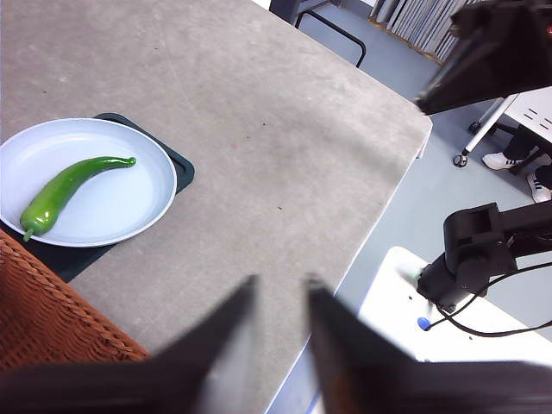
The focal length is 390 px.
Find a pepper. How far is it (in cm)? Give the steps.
Position in the image: (65, 189)
Endpoints: (22, 226), (111, 157)
Apparent size = √((111 - 22)² + (226 - 157)²) = 113 px
True size ≈ 13.8 cm
Depth = focal length × true size / apparent size = 390 × 13.8 / 113 = 47.6 cm
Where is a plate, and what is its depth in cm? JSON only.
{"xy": [121, 216], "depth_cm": 47.4}
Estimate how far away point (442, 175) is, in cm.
221.2
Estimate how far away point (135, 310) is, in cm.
41.1
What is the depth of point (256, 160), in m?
0.623
